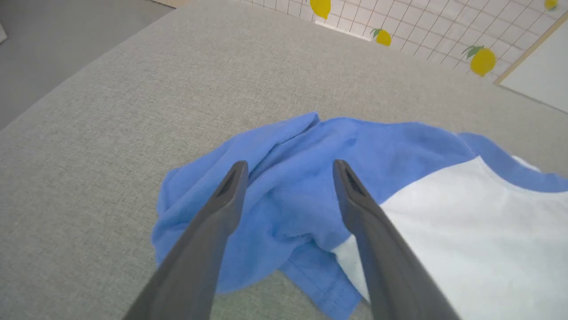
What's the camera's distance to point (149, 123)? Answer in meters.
Looks like 0.193m.
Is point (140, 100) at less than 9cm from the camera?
no
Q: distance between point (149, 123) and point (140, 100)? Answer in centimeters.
Best guess: 3.2cm.
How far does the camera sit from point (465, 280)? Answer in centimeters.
Estimated at 14.1cm.
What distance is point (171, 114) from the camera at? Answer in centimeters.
Maybe 20.0cm.
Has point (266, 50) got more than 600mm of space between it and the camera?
no
